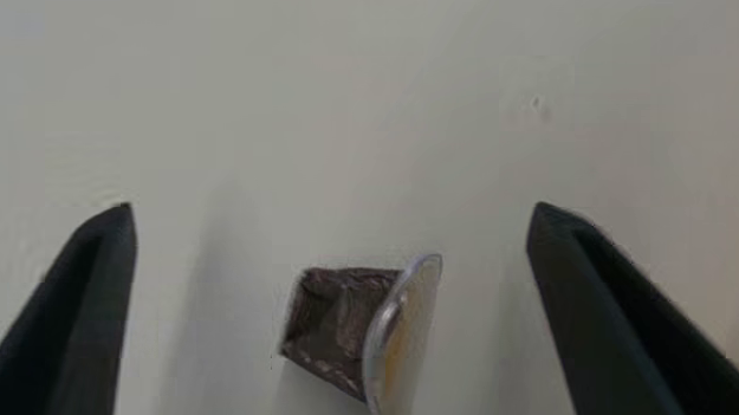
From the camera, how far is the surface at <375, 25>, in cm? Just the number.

18.4

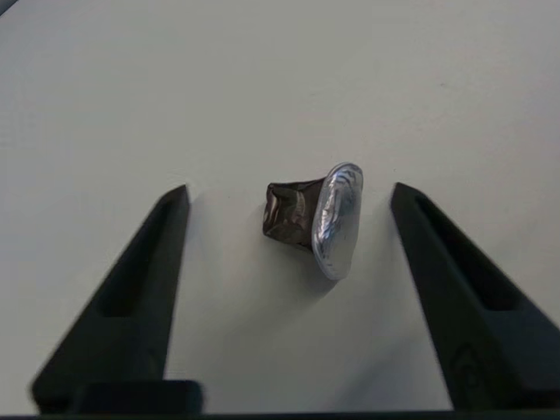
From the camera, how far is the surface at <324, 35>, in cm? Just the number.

15.1

